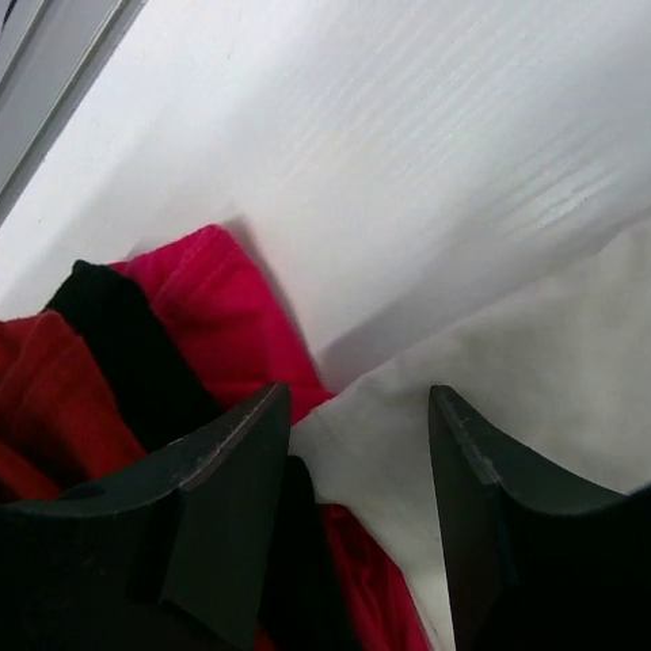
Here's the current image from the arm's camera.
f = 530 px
Input: Looking at the image, does the dark cloth at x=162, y=400 sit to the right of the end effector? Write 1 for yes and 0 for no.
Output: 0
Input: Can you tell how far the dark cloth at x=162, y=400 is from the camera?
Output: 0.154 metres
